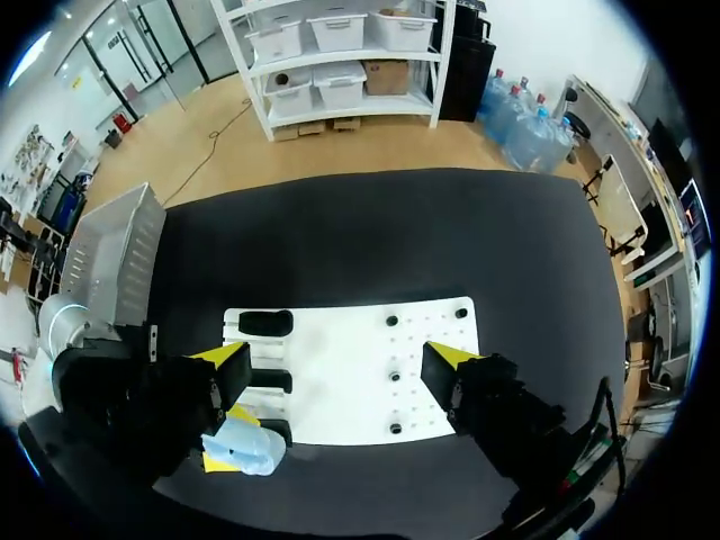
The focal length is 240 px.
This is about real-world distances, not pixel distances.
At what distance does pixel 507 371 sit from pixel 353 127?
162.8cm

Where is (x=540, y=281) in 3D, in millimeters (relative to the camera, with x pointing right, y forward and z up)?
(271, 248, -27)

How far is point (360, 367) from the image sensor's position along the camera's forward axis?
0.231 m

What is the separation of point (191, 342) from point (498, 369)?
33.2cm

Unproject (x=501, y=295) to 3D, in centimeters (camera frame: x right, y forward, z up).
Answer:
(19.4, 24.9, -4.1)

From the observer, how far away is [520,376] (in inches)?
8.24

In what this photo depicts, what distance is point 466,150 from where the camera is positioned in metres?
1.306

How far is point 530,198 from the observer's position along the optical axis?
0.296 m

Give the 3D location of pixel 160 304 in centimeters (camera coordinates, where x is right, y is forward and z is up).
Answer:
(-28.7, 28.3, -6.5)

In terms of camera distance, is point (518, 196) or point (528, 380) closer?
point (528, 380)

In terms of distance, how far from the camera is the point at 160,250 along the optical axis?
31.9 cm

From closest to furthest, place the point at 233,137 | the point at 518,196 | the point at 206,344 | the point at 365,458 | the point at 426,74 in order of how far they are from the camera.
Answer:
the point at 365,458 → the point at 206,344 → the point at 518,196 → the point at 426,74 → the point at 233,137

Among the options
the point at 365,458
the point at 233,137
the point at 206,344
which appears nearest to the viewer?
the point at 365,458

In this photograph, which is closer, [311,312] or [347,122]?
[311,312]

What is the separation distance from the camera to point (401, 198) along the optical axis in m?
0.309

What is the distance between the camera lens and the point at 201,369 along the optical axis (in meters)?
0.066

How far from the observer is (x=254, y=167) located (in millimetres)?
1399

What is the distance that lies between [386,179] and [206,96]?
10.334ft

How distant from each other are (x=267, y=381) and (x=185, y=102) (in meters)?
3.587

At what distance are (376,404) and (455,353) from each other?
17.3cm

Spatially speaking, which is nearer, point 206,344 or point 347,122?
point 206,344

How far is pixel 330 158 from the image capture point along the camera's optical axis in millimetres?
1354

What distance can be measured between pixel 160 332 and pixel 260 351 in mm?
184
